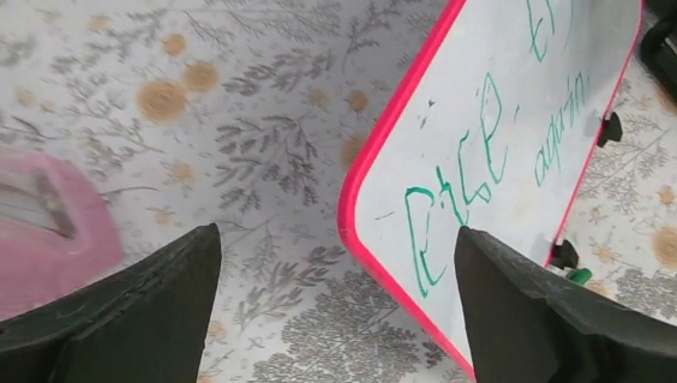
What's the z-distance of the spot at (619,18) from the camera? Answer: About 461 millimeters.
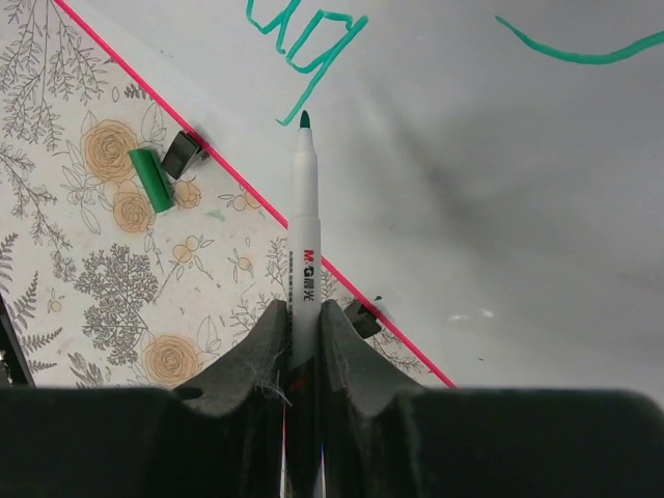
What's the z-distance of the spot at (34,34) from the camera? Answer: About 274 millimeters.
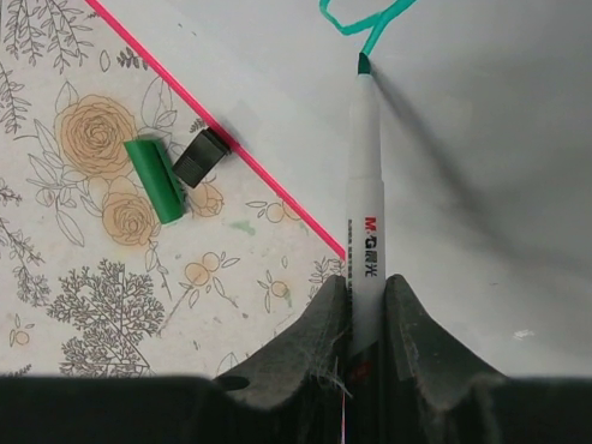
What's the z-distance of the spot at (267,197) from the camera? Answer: About 257 millimeters.
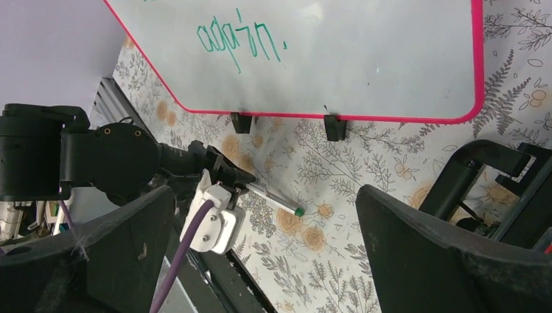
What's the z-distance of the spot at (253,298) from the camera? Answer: About 444 millimeters.
